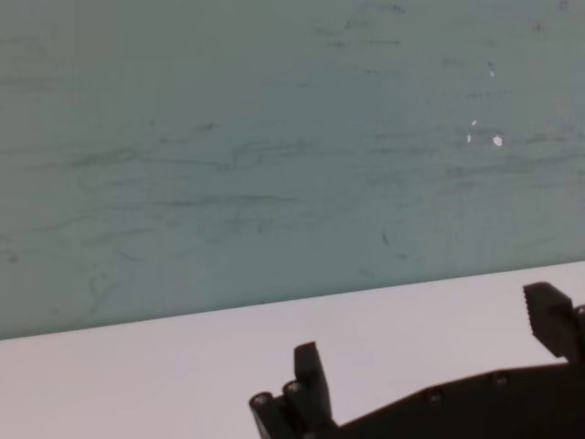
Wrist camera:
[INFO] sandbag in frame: NO
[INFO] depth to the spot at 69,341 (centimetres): 45.8
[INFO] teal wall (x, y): 273,136
